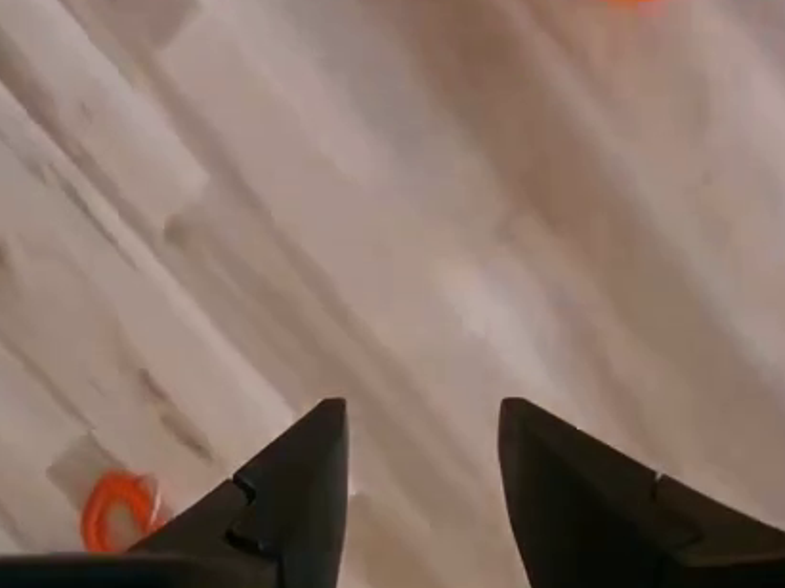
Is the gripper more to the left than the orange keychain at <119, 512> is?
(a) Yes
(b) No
(b)

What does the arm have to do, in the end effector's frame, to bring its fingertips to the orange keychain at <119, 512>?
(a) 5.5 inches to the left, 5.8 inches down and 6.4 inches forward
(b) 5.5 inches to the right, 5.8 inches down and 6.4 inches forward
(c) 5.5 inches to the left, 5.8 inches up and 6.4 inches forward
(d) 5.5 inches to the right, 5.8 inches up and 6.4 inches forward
(a)

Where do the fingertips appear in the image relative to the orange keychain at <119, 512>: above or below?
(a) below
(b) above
(b)

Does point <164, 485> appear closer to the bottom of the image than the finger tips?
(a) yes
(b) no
(a)

